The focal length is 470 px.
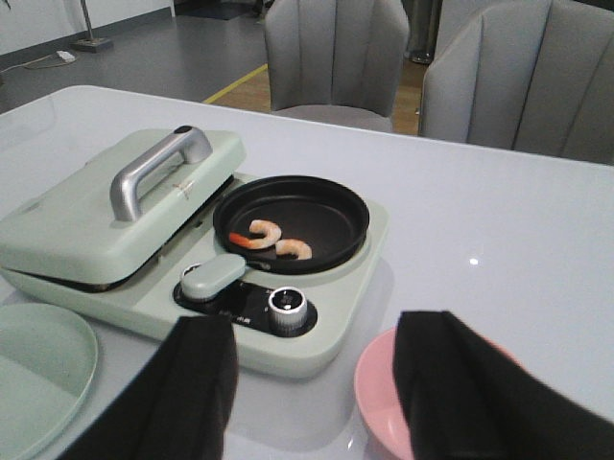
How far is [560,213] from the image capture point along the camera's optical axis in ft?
2.116

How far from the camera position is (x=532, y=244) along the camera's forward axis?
0.586 meters

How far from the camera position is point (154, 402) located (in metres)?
0.080

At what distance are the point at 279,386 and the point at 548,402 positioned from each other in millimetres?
363

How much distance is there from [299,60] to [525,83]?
801 millimetres

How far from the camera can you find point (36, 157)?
0.771m

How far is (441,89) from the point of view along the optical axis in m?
1.161

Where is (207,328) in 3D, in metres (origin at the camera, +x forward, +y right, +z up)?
(0.104, -0.021, -0.024)

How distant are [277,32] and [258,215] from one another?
1242mm

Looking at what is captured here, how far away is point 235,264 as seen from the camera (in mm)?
403

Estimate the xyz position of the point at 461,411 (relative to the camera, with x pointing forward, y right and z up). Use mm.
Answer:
(78, 26, -32)

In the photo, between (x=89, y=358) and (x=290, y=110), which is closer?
(x=89, y=358)

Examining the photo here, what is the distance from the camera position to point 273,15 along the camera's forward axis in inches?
62.33

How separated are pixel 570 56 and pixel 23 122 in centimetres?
117.1

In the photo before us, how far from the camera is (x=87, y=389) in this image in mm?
382

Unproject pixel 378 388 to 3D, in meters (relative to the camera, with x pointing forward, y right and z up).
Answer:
(0.374, 0.058, -0.134)

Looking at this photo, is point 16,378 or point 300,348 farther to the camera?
point 16,378

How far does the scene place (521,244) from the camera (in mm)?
585

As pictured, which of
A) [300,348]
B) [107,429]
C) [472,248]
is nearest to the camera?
[107,429]

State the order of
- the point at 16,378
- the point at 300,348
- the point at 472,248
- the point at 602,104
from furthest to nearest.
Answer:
1. the point at 602,104
2. the point at 472,248
3. the point at 16,378
4. the point at 300,348

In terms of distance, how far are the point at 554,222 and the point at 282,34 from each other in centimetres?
124.3

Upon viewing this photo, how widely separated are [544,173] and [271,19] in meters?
1.142

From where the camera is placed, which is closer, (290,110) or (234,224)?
(234,224)
